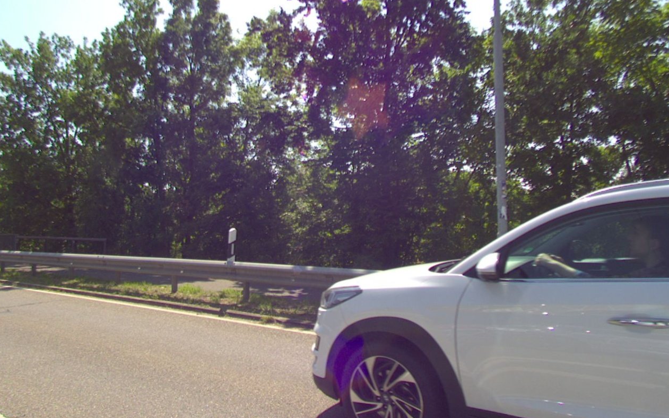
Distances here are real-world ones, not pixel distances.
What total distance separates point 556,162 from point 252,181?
8655 millimetres

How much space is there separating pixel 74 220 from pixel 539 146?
18790 mm

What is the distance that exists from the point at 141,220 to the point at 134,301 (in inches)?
407

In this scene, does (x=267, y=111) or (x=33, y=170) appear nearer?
(x=267, y=111)

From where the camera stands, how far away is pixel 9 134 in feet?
68.5

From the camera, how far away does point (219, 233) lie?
16.7 metres

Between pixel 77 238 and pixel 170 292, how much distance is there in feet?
40.2

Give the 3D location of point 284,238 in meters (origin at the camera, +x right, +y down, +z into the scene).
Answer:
(-1.51, 0.87, 15.77)

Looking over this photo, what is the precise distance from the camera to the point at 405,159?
41.2ft

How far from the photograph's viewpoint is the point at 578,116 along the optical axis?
1286cm

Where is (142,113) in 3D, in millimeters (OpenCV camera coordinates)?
(-6737, -3238, 18080)

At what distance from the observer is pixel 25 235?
26.2 meters

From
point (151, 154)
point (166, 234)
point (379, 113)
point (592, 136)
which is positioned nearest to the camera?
point (592, 136)

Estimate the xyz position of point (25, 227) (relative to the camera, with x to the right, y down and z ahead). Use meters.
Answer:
(-15.64, 0.89, 25.62)

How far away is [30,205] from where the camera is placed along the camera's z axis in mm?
22754

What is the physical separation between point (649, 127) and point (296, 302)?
7305 mm

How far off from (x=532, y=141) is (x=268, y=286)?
803 cm

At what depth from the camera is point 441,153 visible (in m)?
13.0

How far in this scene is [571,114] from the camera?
418 inches

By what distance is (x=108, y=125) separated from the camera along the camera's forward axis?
1934 centimetres

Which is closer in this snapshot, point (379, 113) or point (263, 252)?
point (379, 113)

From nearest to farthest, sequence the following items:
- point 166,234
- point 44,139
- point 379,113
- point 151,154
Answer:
point 379,113 → point 151,154 → point 166,234 → point 44,139

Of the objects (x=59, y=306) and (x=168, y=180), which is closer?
(x=59, y=306)
